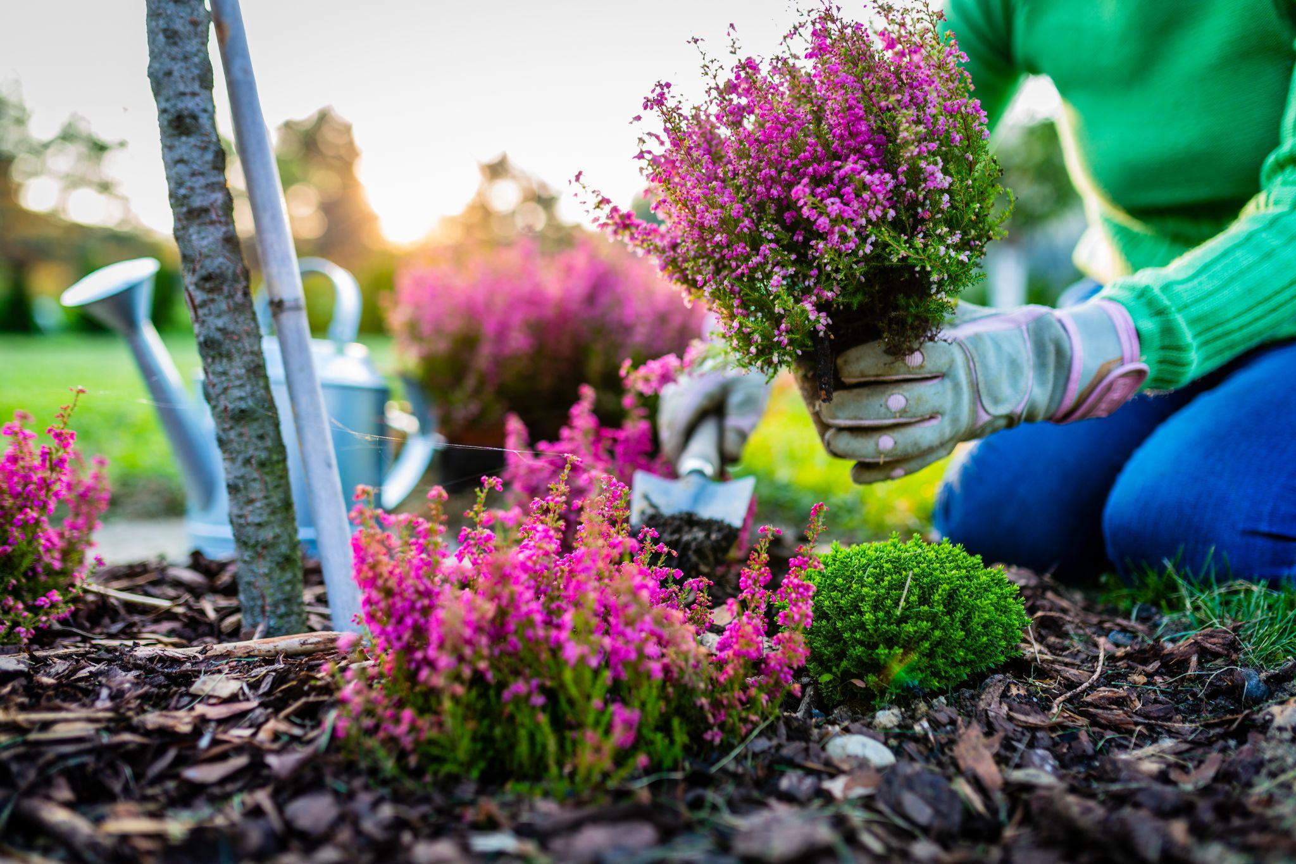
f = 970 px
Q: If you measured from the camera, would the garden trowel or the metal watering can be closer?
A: Should be the garden trowel.
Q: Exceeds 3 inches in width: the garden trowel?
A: Yes.
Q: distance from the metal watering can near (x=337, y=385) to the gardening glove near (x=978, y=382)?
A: Looks like 22.8 inches.
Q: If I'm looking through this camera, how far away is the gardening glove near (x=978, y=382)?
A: I'd estimate 23.7 inches.
